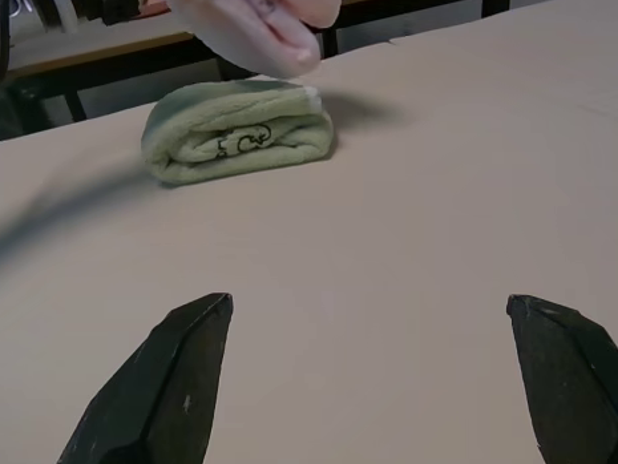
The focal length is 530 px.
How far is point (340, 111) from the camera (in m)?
0.599
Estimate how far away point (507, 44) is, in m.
0.773
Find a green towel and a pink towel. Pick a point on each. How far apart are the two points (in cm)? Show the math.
Green towel: at (209, 130), depth: about 48.9 cm
Pink towel: at (245, 0), depth: about 47.4 cm
Offset across the image: about 12.0 cm
Depth offset = 48.9 - 47.4 = 1.5 cm
Straight-line distance = sqrt(offset across the image^2 + depth offset^2) = sqrt(12.0^2 + 1.5^2) = 12.1 cm
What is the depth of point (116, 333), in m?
0.310
